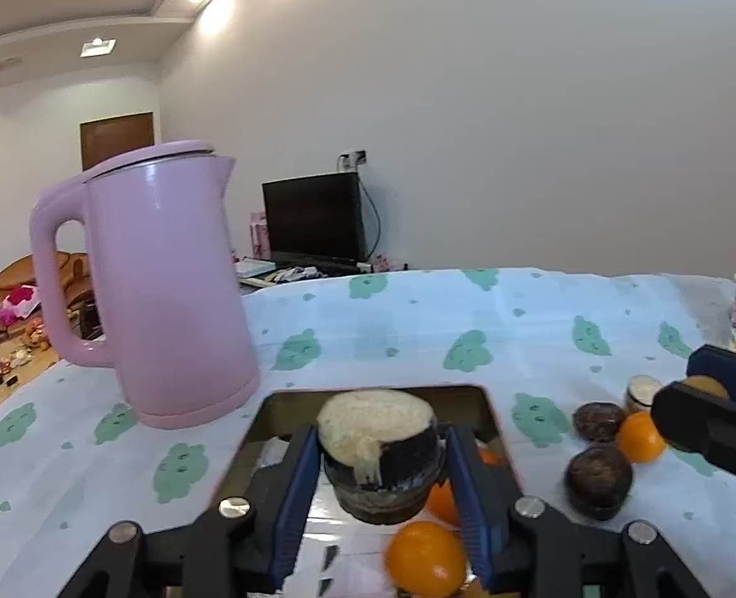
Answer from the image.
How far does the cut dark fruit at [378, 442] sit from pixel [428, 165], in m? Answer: 1.655
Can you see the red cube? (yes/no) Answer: No
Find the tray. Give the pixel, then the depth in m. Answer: [485, 413], 0.225 meters
